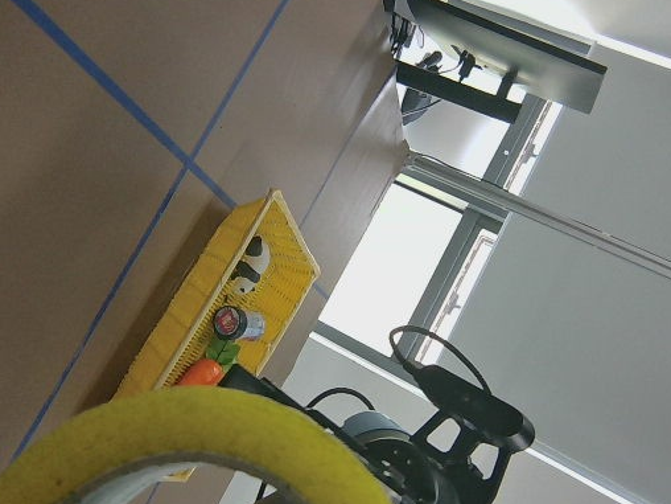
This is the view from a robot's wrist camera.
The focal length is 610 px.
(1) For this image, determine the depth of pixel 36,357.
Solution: Pixel 36,357 appears at a camera distance of 591 millimeters.
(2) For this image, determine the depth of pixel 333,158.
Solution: Pixel 333,158 appears at a camera distance of 1051 millimeters.
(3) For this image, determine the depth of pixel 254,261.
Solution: Pixel 254,261 appears at a camera distance of 852 millimeters.
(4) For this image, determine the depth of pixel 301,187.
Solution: Pixel 301,187 appears at a camera distance of 984 millimeters.
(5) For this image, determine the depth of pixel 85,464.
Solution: Pixel 85,464 appears at a camera distance of 112 millimeters.
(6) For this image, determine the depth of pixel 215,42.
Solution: Pixel 215,42 appears at a camera distance of 630 millimeters.
